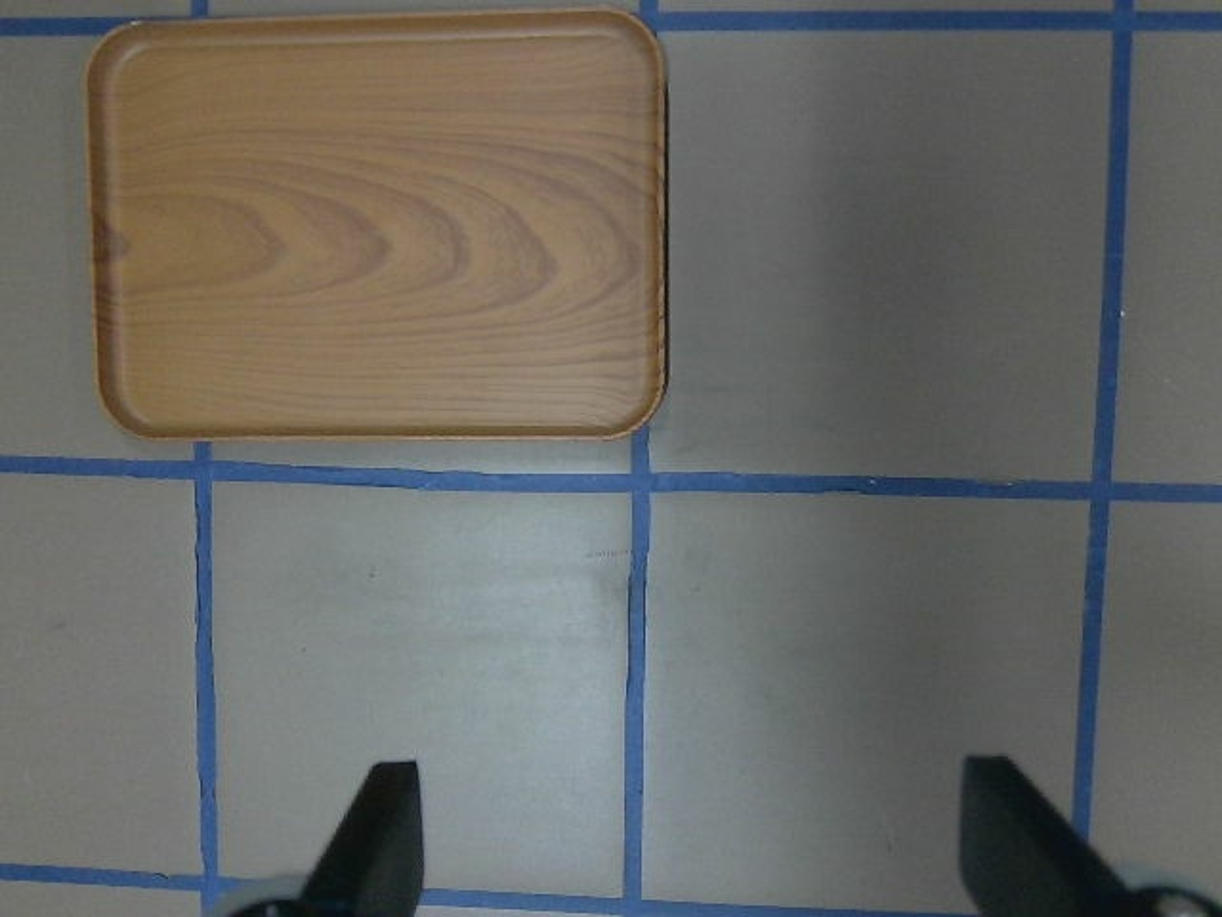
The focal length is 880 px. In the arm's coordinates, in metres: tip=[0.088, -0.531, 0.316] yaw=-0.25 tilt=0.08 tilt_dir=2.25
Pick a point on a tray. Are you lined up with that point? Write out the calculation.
Tray: at (375, 224)
Where the gripper would land: (677, 532)
Offset right in the picture: about -0.160 m
Offset up in the picture: about 0.168 m
Picture right, in the arm's axes = (cos(yaw), sin(yaw)) = (cos(-0.25), sin(-0.25)) = (0.969, -0.247)
Picture up, in the arm's axes = (-sin(yaw), cos(yaw)) = (0.247, 0.969)
Move = offset right * picture right + offset up * picture up = -0.160 * (0.969, -0.247) + 0.168 * (0.247, 0.969) = (-0.114, 0.202) m
Target = tip + move = (0.088, -0.531) + (-0.114, 0.202) = (-0.026, -0.329) m
Distance to move = sqrt((-0.114)^2 + 0.202^2) = 0.232 m
Lined up (within 0.02 m)? 0.232 >= 0.02, so no
